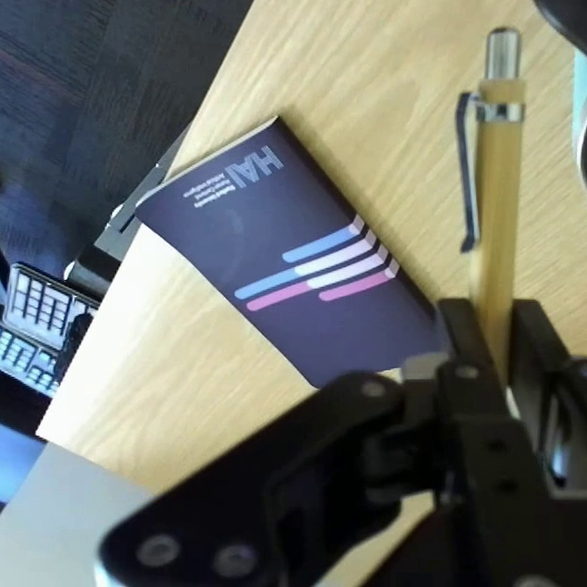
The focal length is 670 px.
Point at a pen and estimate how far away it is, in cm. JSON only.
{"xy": [493, 167], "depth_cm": 15.1}
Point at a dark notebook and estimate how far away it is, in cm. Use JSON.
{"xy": [251, 213], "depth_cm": 43.9}
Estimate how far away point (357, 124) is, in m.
0.388
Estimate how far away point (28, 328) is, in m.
1.006
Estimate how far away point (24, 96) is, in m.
1.526
